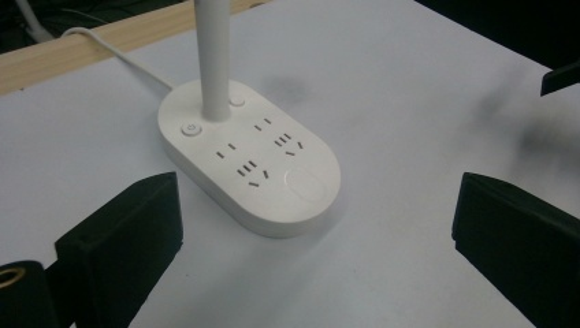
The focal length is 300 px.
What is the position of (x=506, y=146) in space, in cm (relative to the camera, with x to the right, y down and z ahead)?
(26.0, -2.0, 35.0)

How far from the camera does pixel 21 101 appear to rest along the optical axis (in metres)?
0.27

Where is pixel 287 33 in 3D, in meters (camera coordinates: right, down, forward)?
(-0.001, -0.183, 0.415)

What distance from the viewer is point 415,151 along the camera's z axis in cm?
32.1

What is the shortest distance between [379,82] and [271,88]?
14.5 centimetres

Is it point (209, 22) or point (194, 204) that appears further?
point (194, 204)

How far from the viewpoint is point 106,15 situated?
1.50 meters

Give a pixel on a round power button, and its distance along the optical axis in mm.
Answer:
[190,127], 248 mm

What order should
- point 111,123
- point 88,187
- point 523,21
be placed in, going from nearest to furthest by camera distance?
point 88,187 < point 111,123 < point 523,21

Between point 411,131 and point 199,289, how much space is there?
27.2cm

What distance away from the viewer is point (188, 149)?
0.782 feet

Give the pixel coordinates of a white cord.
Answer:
[116, 52]

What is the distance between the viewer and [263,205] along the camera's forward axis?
22.0 centimetres

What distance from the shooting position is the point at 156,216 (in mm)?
75

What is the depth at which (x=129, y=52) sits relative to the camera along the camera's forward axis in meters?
0.34

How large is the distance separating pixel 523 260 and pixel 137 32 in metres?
0.46

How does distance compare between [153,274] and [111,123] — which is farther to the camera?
[111,123]

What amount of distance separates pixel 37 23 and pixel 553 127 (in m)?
1.78

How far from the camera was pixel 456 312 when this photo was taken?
22.6 centimetres
